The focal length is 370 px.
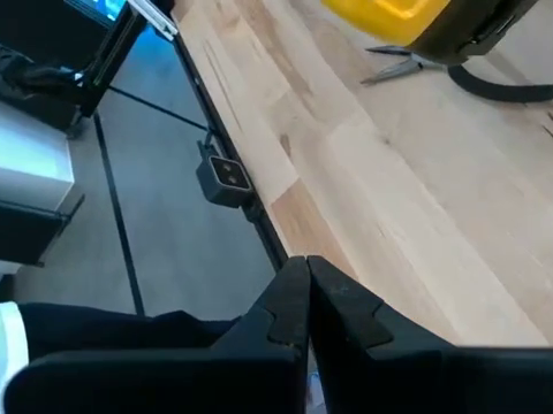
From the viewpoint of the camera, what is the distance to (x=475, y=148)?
0.874 feet

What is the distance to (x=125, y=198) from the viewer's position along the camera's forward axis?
2140 millimetres

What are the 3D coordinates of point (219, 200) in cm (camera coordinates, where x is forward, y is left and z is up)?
(37.6, 5.8, 0.6)

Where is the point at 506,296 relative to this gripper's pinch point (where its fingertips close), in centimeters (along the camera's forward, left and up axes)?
(13.0, -13.9, -3.9)

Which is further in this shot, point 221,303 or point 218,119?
point 221,303

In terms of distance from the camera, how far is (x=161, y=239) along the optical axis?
182.8 centimetres

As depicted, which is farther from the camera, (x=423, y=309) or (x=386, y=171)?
(x=386, y=171)

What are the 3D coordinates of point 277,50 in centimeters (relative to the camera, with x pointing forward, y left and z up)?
(41.8, -0.1, 17.7)

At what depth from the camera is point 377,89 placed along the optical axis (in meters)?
0.327

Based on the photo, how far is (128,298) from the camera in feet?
6.304

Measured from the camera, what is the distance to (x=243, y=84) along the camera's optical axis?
447mm

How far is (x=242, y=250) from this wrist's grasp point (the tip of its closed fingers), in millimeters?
1375

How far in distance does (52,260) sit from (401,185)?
296.0 centimetres

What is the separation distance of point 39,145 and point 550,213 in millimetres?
2992

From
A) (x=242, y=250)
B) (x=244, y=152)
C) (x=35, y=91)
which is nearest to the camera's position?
(x=244, y=152)

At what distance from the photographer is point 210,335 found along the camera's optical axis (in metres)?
1.024

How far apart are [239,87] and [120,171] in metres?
1.991

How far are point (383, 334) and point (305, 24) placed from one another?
39.8 cm

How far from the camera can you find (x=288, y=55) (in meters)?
0.405

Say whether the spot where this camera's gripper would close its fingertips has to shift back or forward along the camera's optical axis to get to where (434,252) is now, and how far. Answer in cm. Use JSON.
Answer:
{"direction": "forward", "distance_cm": 16.4}

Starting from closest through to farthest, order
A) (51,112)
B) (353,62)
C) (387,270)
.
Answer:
(387,270)
(353,62)
(51,112)

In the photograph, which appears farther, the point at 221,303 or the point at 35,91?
the point at 221,303

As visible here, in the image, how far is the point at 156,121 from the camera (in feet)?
6.770

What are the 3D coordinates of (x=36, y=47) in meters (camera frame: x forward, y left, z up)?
(2.275, 1.491, 0.990)

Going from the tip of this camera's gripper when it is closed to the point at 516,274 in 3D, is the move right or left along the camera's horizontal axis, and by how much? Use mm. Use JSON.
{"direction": "right", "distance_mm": 144}

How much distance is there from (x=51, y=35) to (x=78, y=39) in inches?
6.10

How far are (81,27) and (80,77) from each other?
2.037 m
